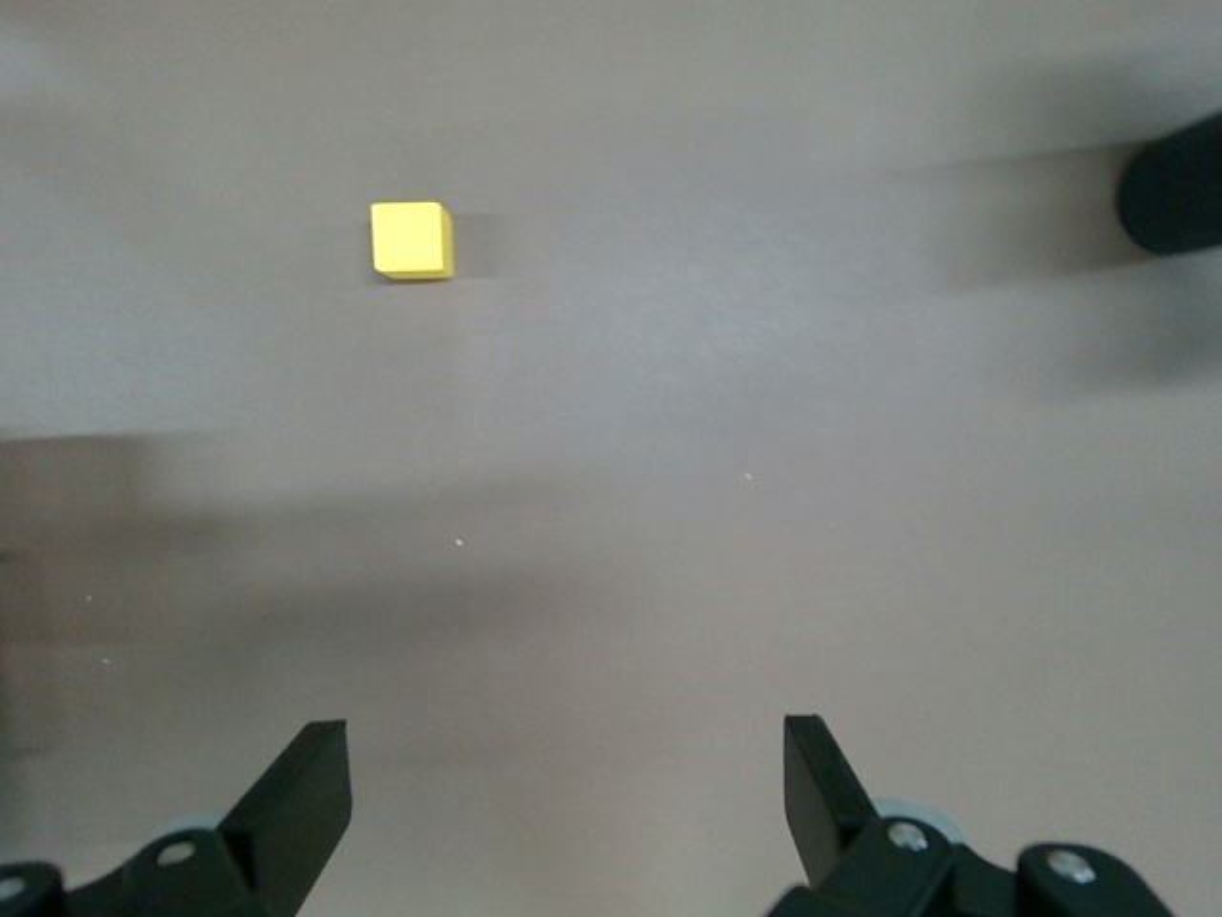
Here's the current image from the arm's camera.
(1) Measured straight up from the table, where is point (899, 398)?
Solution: 0 mm
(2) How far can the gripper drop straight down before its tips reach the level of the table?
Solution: 445 mm
